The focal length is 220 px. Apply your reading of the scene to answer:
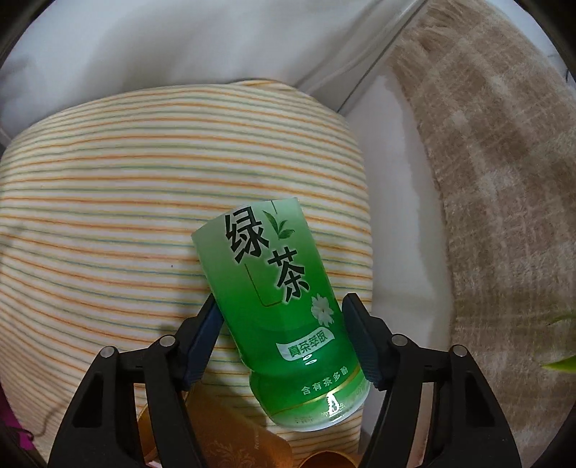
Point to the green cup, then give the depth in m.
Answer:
[284, 288], 0.085 m

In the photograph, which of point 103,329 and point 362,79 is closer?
point 103,329

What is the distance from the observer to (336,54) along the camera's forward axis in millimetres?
165

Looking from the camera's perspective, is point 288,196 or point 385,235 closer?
point 288,196

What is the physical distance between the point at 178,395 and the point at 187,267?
92 mm

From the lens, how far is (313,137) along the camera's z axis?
0.174m

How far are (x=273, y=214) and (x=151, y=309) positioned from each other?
10.1 centimetres

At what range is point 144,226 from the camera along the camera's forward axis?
12.5 cm

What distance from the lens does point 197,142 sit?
5.73 inches

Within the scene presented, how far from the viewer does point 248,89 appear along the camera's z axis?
6.62 inches

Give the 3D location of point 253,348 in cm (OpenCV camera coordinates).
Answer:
(-1.3, 4.5, 8.3)

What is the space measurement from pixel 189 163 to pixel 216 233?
83mm

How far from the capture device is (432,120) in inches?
4.65

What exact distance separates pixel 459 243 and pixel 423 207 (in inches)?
1.70

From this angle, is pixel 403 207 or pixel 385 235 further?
pixel 385 235

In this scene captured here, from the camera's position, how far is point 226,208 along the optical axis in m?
0.143

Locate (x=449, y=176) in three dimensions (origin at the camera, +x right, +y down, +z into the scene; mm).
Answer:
(109, -42, 112)

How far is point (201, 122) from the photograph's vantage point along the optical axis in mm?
149
